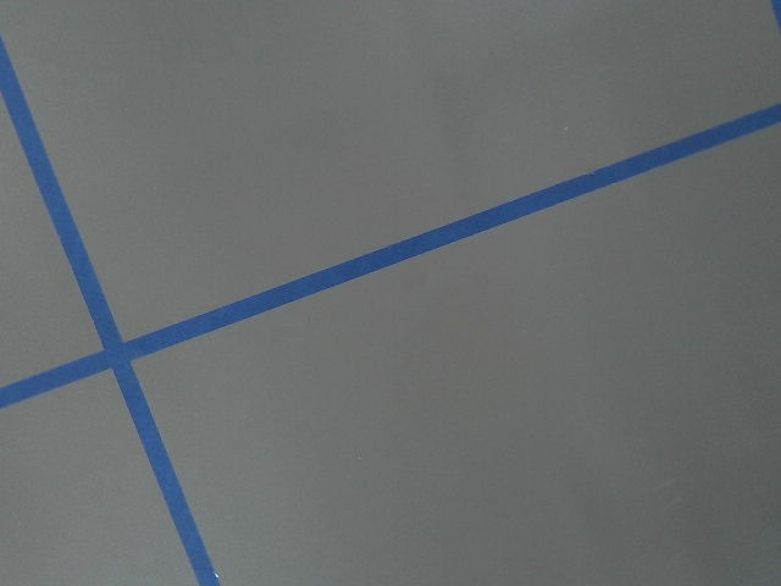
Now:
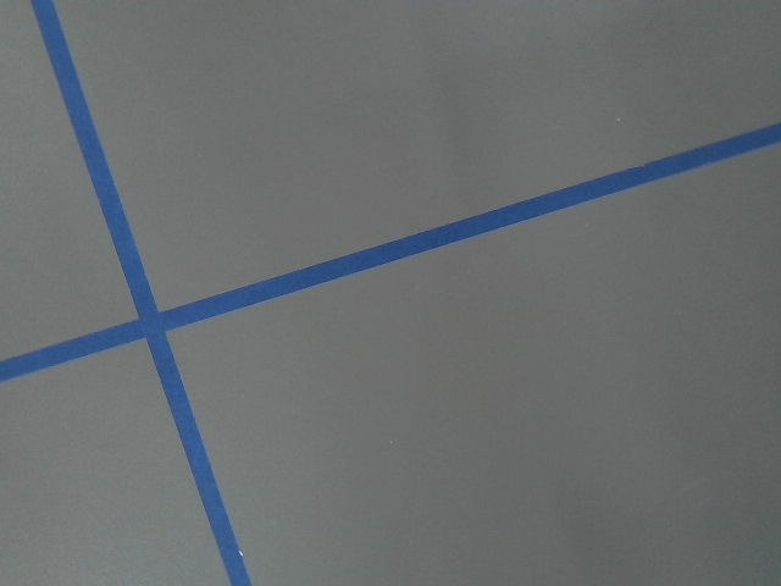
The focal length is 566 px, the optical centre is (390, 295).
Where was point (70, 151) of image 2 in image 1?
[28, 191]
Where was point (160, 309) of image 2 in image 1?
[125, 339]
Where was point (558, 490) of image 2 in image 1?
[527, 497]
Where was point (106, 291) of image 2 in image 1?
[71, 324]
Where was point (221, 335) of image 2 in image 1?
[186, 362]
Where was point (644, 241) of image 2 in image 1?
[599, 247]
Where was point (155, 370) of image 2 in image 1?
[123, 400]
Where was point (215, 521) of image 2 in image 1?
[189, 546]
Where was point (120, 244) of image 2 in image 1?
[82, 278]
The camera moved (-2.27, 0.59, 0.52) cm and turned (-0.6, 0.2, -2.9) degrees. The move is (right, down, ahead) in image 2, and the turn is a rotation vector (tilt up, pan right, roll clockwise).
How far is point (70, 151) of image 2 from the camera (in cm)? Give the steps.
In image 1: (28, 191)
Lens distortion: small
With the camera's turn undone = (28, 191) rotated by (0.6, -0.2, 2.9) degrees = (30, 166)
Disparity in x = 30 - 70 = -40 px
Pixels from centre = 30 - 390 = -360 px
Depth = (focal length × move right - pixels from centre × move ahead) / disparity = (566 × (-2.27) - (-360) × 0.52) / (-40) = (-1284.82 - (-187.2)) / (-40) = -1097.62 / (-40) = 27.4 cm
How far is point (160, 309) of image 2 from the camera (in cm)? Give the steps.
In image 1: (125, 339)
Lens distortion: small
With the camera's turn undone = (125, 339) rotated by (0.6, -0.2, 2.9) degrees = (121, 320)
Disparity in x = 121 - 160 = -39 px
Pixels from centre = 121 - 390 = -269 px
Depth = (focal length × move right - pixels from centre × move ahead) / disparity = (566 × (-2.27) - (-269) × 0.52) / (-39) = (-1284.82 - (-139.88)) / (-39) = -1144.94 / (-39) = 29.4 cm
